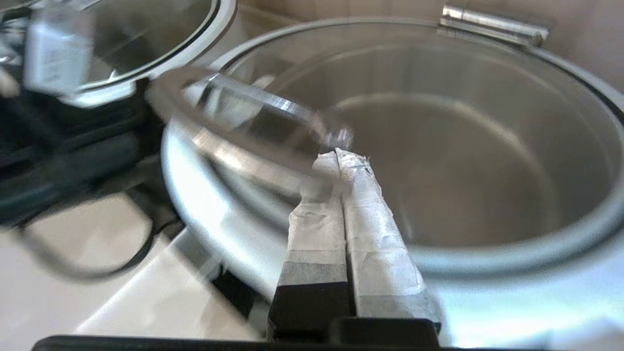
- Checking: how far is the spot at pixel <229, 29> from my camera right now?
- Roughly 0.454 meters.
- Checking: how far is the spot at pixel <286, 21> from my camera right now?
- Roughly 0.640 meters.
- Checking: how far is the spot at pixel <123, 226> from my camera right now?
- Roughly 0.413 meters.
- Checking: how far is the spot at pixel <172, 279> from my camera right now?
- Roughly 0.356 meters.
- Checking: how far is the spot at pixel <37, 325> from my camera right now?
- Roughly 0.353 meters.
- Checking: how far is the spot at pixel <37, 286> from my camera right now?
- Roughly 0.383 meters.
